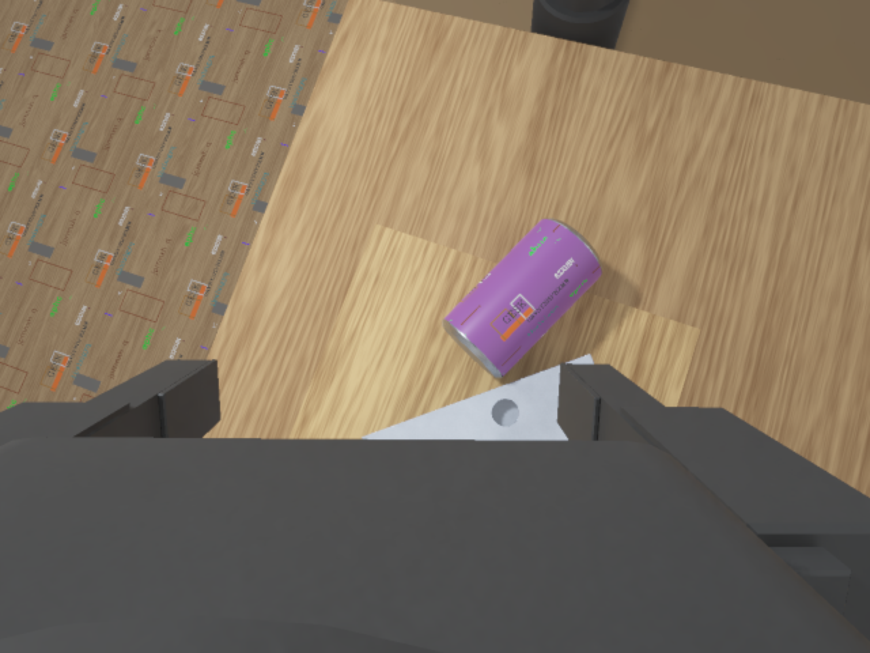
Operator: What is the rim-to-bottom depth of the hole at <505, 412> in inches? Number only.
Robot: 0.5
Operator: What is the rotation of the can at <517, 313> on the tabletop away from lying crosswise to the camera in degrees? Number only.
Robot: 45
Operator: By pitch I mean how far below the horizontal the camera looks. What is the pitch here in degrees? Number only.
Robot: 78
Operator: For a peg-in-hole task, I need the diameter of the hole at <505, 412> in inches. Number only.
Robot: 0.9
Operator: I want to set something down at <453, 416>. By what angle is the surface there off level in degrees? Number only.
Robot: 0
